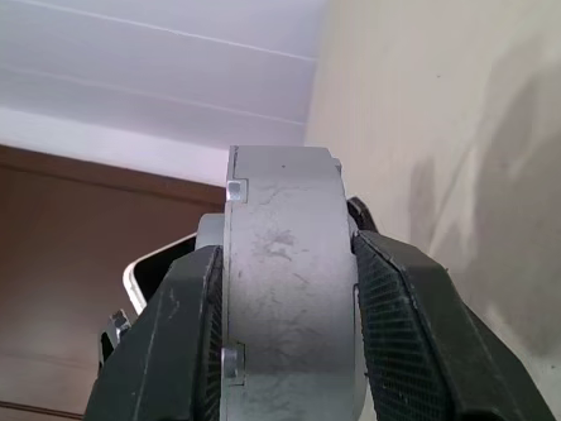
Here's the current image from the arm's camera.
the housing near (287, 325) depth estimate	9 cm
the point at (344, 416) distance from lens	10 cm
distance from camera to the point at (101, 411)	6 cm
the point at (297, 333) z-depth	9 cm
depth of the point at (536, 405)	6 cm
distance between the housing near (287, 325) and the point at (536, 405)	4 cm
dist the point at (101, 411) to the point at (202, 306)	2 cm
